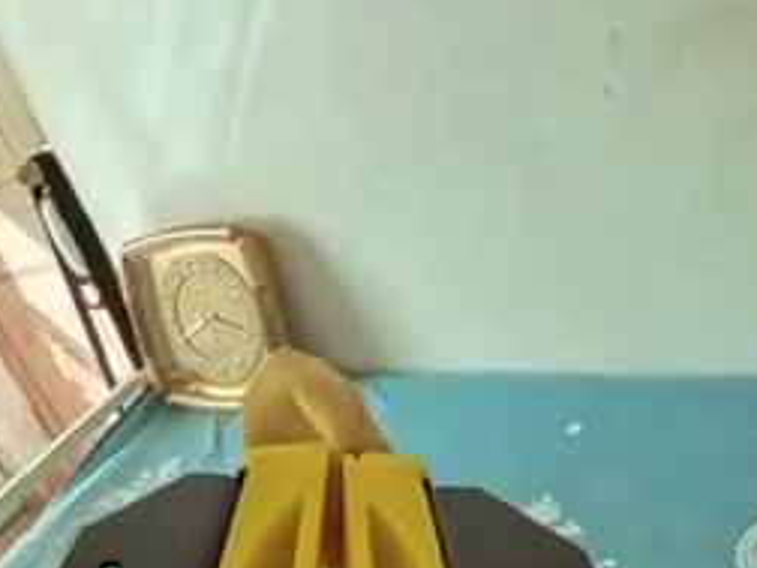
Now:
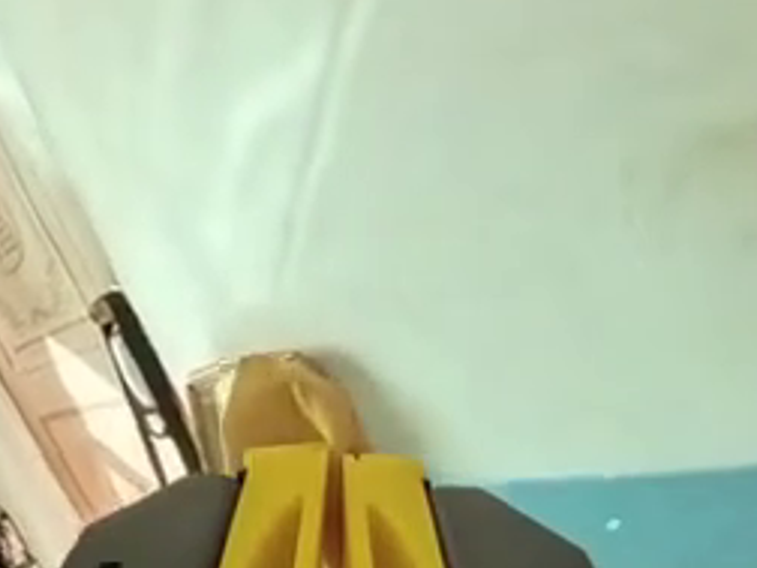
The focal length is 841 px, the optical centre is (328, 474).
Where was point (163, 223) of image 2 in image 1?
[95, 81]
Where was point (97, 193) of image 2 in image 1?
[24, 46]
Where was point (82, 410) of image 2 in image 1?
[15, 274]
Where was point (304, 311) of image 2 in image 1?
[247, 178]
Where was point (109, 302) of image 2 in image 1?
[39, 162]
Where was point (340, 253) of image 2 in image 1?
[287, 117]
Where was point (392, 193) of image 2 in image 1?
[345, 53]
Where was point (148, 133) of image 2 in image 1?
out of view
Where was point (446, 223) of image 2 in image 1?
[405, 89]
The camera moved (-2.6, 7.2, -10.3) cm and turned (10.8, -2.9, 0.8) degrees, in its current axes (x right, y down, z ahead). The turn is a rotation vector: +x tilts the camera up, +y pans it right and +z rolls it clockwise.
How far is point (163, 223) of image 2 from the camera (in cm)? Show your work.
Match in image 1: (95, 81)
Lens distortion: too large to triangulate
Depth by eye ≈ 162.2 cm
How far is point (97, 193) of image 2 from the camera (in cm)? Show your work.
Match in image 1: (24, 46)
Lens distortion: too large to triangulate
Depth by eye ≈ 169.0 cm
